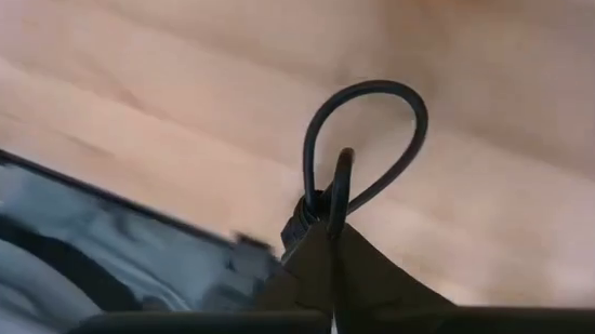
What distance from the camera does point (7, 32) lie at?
0.144 meters

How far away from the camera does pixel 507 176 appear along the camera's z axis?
0.375 ft

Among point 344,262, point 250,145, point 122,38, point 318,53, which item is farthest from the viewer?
point 250,145

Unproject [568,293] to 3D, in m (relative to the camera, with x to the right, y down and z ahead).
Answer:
(0.119, 0.056, 0.152)

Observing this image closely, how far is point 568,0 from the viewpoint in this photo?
74 mm

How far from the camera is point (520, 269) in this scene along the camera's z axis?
0.151 meters

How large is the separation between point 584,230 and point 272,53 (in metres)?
0.123

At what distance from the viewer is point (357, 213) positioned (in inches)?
6.29

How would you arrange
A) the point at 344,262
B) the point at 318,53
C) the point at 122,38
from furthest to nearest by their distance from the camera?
1. the point at 122,38
2. the point at 318,53
3. the point at 344,262

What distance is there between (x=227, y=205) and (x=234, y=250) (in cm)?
4.7

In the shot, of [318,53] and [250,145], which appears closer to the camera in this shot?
[318,53]

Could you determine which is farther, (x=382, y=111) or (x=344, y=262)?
(x=382, y=111)

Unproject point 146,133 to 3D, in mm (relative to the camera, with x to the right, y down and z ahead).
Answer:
(-72, -16, 168)

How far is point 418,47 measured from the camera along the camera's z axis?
0.092m

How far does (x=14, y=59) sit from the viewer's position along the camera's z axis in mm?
157

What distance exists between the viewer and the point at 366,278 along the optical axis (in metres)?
0.070

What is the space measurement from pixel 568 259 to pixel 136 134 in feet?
0.641

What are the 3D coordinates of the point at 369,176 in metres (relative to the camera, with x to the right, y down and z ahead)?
(0.028, 0.004, 0.137)

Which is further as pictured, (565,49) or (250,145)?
(250,145)

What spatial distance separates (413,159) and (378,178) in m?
0.022

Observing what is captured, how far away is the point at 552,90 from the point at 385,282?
66mm

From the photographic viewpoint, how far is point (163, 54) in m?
0.125

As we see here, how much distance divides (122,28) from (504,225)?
0.513ft
